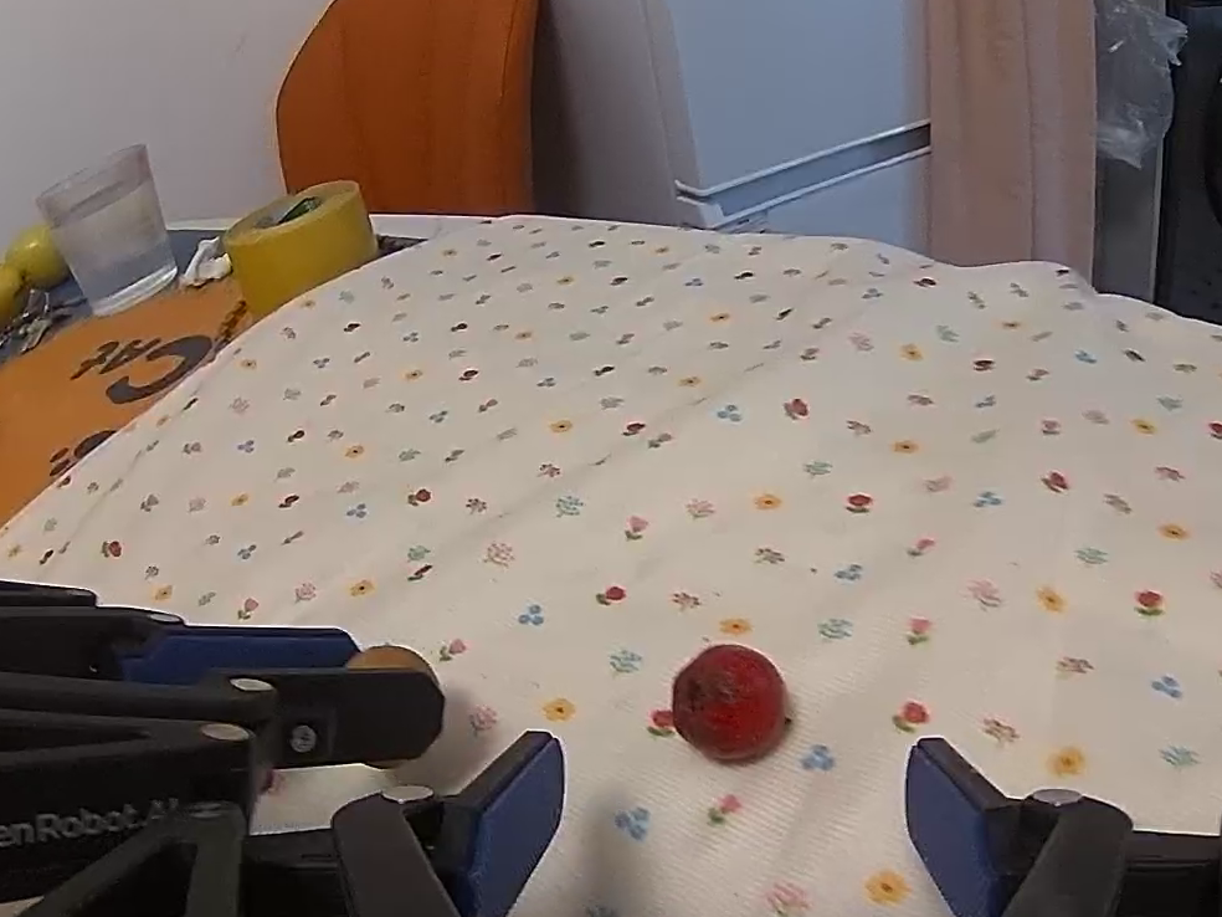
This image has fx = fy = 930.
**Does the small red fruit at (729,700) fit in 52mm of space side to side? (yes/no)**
yes

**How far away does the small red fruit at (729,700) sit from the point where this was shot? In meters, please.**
0.186m

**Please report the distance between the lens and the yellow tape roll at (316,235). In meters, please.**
0.409m

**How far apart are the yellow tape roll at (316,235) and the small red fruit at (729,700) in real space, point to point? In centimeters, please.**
35.3cm

